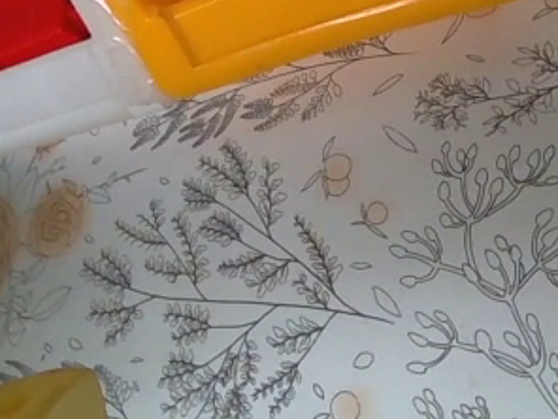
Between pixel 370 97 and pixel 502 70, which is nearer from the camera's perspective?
pixel 502 70

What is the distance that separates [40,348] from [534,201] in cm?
18.3

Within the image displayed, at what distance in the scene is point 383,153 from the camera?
0.722 feet

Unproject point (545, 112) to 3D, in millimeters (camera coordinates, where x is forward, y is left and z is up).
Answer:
(196, -73, 26)

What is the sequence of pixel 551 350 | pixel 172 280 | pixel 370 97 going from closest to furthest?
pixel 551 350, pixel 370 97, pixel 172 280

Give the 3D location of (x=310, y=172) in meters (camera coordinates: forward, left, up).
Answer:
(0.233, -0.010, 0.012)

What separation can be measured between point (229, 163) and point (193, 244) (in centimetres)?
2.9

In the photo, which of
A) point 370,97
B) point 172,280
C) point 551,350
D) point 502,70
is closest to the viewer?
point 551,350

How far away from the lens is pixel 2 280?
29.8cm

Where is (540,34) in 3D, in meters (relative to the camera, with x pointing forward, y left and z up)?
(0.200, -0.074, 0.049)

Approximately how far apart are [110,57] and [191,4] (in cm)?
3.2

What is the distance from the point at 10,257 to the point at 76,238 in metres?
0.035

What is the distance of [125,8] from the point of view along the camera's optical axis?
0.698ft

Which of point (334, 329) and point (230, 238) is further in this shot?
point (230, 238)

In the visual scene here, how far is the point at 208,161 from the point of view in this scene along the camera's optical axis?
10.06 inches

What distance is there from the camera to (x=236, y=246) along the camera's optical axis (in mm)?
242

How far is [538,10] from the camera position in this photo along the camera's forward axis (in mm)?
202

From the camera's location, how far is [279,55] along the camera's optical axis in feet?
0.689

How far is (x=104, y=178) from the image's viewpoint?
0.280 metres

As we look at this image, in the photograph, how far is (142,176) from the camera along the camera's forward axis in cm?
27.0

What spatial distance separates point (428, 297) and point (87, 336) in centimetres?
12.6

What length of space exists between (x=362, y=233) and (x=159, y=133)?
0.092m
